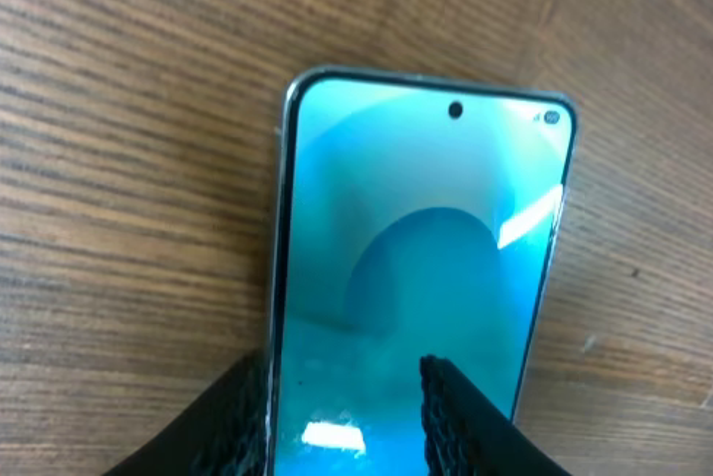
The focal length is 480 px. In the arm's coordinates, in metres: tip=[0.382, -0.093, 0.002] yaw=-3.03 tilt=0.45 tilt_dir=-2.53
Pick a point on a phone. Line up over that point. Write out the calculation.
Phone: pixel (420, 192)
Going straight down, the gripper lands at: (335, 365)
Gap right in the picture ~ 0.018 m
Gap up in the picture ~ 0.037 m
Picture right, in the arm's axes = (cos(yaw), sin(yaw)) = (cos(-3.03), sin(-3.03)) = (-0.994, -0.111)
Picture up, in the arm's axes = (-sin(yaw), cos(yaw)) = (0.111, -0.994)
Move = gap right * picture right + gap up * picture up = 0.018 * (-0.994, -0.111) + 0.037 * (0.111, -0.994) = (-0.014, -0.039) m
Goal = tip + move = (0.382, -0.093) + (-0.014, -0.039) = (0.368, -0.132) m
Length of the move = sqrt((-0.014)**2 + (-0.039)**2) = 0.041 m
Lined up before the move (within 0.02 m)? 0.041 >= 0.02, so no
